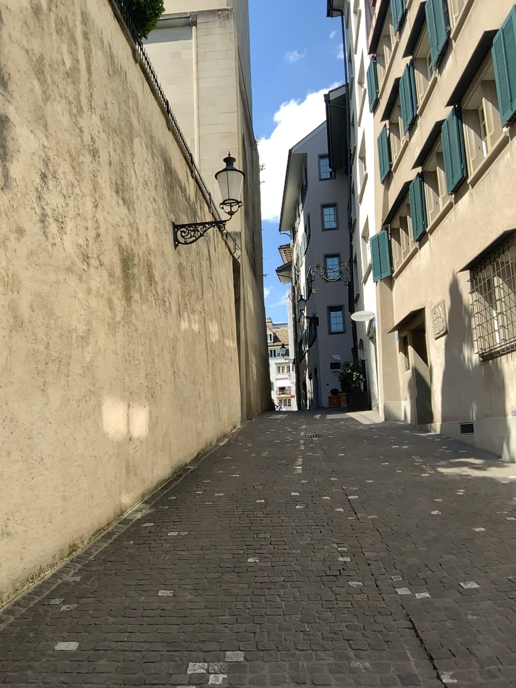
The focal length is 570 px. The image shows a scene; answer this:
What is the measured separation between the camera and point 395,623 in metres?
3.28

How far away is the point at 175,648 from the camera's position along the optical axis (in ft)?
9.91

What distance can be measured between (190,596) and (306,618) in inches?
31.0

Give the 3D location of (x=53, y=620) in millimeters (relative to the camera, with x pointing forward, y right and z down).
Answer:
(3367, -1204, 1634)

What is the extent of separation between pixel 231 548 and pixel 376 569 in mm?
1192

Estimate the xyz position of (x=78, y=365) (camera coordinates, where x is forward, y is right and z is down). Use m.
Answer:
(4.89, -1.54, 0.20)

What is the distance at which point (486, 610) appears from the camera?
3.36m

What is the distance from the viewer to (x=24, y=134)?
424 centimetres

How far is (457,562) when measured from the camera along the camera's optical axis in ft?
13.7

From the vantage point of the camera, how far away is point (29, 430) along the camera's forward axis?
4023mm

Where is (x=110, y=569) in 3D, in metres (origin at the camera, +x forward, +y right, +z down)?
(4.20, -1.09, 1.66)

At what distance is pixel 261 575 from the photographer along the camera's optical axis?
4.07 m

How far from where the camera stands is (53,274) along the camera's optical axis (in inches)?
181

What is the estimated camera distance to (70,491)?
179 inches

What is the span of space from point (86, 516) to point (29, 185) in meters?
2.69
